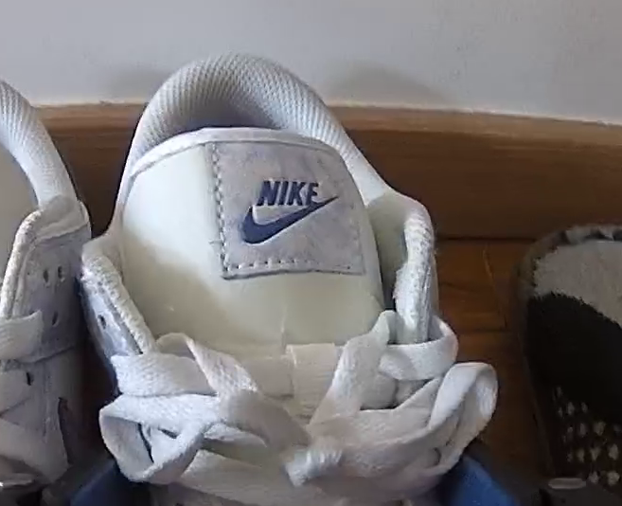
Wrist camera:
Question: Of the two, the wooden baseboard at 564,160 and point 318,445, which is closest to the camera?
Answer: Point 318,445.

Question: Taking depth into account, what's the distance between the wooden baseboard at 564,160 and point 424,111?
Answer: About 0.052 m.

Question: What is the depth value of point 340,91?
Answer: About 0.220 m.

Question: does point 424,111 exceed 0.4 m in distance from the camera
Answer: No.

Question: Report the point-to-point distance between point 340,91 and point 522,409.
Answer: About 0.118 m.

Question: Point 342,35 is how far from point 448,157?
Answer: About 0.054 m.

